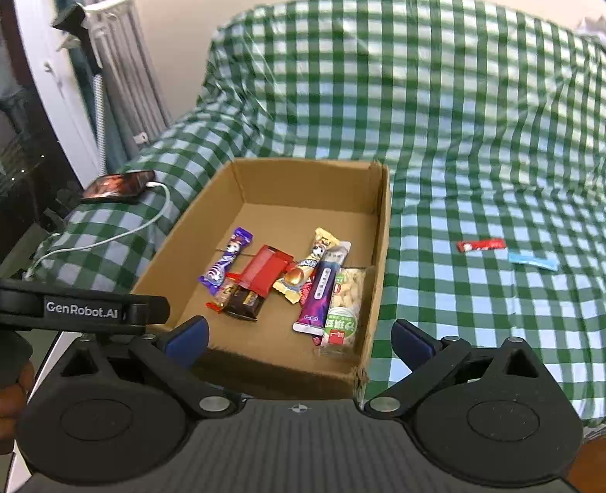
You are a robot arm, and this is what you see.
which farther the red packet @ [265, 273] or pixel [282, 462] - The red packet @ [265, 273]
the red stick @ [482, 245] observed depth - 0.432 m
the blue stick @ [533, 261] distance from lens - 0.387 m
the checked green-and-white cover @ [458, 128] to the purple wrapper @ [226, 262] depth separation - 0.153 m
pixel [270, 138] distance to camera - 0.690 m
